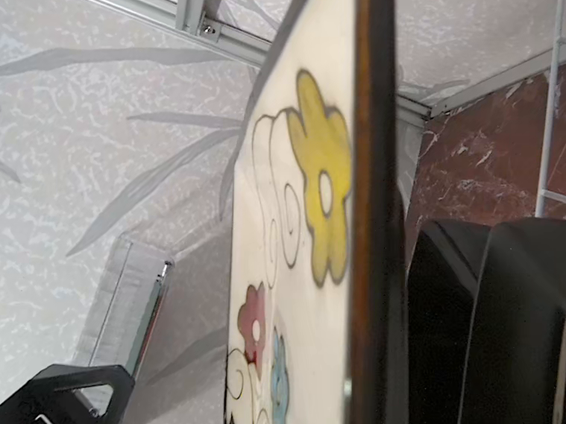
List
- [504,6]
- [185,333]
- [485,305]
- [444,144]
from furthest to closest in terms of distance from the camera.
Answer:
1. [185,333]
2. [444,144]
3. [504,6]
4. [485,305]

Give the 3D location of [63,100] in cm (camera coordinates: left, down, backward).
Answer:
(28.7, -14.4, -73.1)

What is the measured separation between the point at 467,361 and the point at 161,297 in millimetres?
483

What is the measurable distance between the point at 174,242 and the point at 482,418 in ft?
1.986

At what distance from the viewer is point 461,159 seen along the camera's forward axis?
652mm

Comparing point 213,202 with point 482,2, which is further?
point 213,202

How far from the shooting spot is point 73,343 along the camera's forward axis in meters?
0.727

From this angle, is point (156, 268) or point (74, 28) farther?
point (74, 28)

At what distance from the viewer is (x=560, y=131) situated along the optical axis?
0.473 metres

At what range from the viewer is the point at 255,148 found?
0.174 metres

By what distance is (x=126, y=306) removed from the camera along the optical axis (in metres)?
0.646

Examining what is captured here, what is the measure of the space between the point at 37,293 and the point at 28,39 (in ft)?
1.028

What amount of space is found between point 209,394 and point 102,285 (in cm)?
20.5

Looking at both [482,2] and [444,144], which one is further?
[444,144]

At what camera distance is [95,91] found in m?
0.740

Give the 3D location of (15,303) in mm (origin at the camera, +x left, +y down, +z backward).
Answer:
(328, 105, -714)

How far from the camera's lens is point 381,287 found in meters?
0.073

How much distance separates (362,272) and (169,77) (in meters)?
0.735

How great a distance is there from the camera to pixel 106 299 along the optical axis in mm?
728

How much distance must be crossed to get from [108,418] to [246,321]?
19.0cm

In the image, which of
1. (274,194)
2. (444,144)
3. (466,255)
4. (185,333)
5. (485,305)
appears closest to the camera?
(274,194)

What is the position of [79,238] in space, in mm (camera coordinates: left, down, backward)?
(261, 30, -732)

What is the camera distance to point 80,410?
1.141ft
